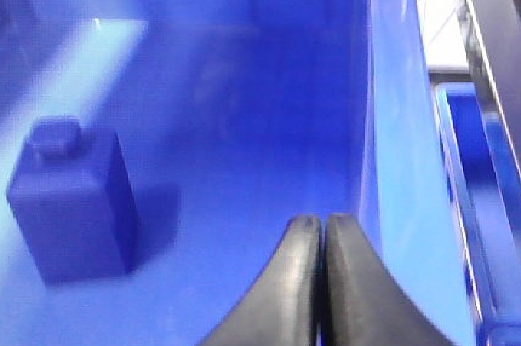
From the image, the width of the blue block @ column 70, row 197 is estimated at 5.7 centimetres.
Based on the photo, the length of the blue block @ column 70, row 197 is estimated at 8.8 centimetres.
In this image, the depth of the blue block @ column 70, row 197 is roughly 28.5 centimetres.
